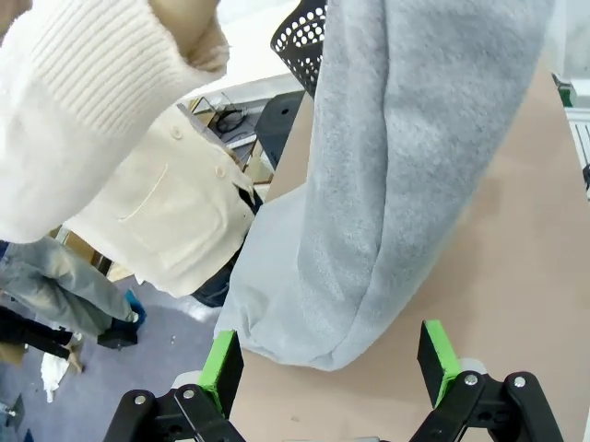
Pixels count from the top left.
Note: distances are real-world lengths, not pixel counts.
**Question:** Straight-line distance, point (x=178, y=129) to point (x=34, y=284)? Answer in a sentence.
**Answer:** Point (x=34, y=284) lies at a distance from point (x=178, y=129) of about 60.0 in.

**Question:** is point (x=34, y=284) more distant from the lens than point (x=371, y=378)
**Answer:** Yes.

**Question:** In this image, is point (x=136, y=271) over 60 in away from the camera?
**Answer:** No.

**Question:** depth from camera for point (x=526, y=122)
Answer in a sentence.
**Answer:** Point (x=526, y=122) is at a depth of 18.8 in.

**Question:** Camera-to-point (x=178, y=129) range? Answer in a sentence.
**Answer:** The depth at point (x=178, y=129) is 21.8 in.

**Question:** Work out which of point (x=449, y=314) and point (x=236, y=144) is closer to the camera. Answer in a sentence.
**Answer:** Of the two, point (x=449, y=314) and point (x=236, y=144), the one nearest the camera is point (x=449, y=314).

